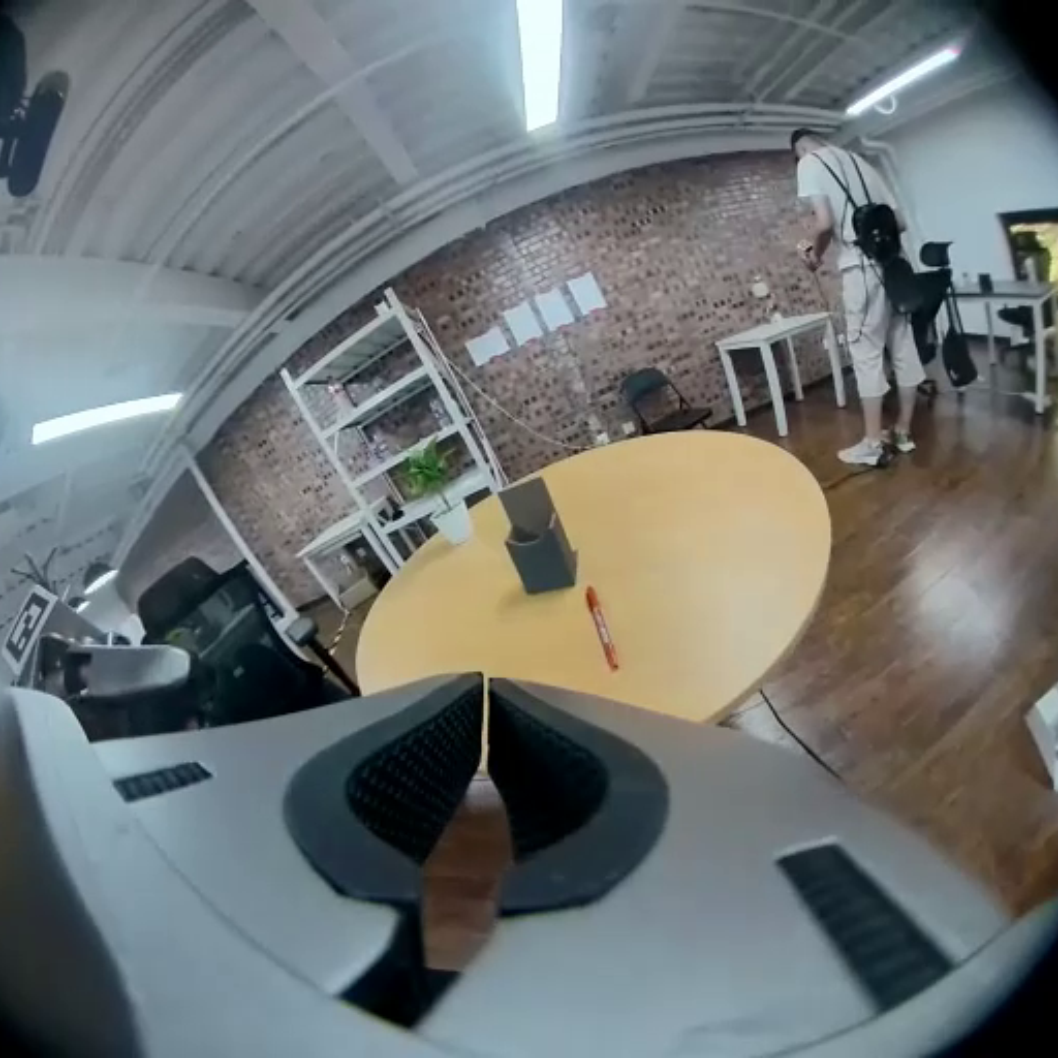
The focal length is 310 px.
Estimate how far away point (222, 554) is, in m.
3.198
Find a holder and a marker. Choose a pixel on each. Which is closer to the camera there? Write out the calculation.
Holder: at (540, 544), depth ≈ 45.4 cm
Marker: at (602, 629), depth ≈ 35.4 cm
Comparison: 35.4 < 45.4
Closer to the camera: marker
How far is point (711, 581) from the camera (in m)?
0.326
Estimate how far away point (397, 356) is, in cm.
228.8
